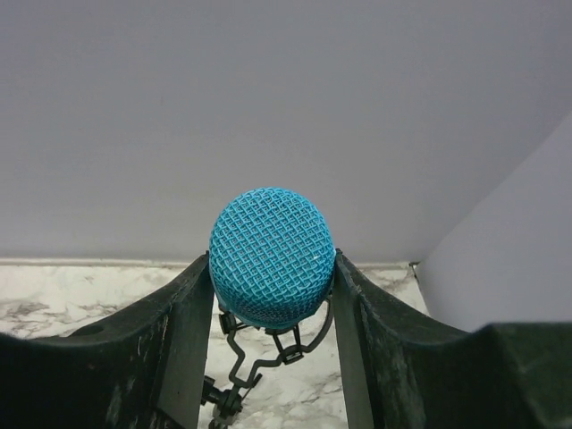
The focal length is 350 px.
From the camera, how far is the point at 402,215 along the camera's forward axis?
0.629m

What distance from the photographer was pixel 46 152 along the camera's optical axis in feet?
1.370

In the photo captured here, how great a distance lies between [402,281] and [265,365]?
33.6 centimetres

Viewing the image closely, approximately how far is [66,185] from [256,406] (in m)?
0.410

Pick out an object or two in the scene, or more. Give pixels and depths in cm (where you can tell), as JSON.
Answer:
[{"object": "wire cradle", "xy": [259, 349]}, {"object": "microphone", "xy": [271, 245], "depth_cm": 13.0}]

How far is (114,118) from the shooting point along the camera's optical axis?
0.394 meters

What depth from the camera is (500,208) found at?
59.0 cm

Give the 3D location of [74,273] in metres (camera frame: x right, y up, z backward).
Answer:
(-0.351, -0.093, -0.571)

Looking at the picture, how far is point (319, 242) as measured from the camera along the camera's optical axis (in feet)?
0.434

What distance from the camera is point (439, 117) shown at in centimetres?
45.5

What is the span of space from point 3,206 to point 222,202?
0.985 ft

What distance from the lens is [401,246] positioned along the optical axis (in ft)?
2.357

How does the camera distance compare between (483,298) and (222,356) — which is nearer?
(222,356)

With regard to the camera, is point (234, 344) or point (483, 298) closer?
point (234, 344)

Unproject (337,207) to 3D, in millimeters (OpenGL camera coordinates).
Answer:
(81, 14, -583)

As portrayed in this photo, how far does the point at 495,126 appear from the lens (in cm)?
48.0

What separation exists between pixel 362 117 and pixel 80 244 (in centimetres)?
48.1

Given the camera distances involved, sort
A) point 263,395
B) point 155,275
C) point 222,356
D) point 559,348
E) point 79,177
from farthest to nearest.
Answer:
point 155,275
point 263,395
point 79,177
point 222,356
point 559,348
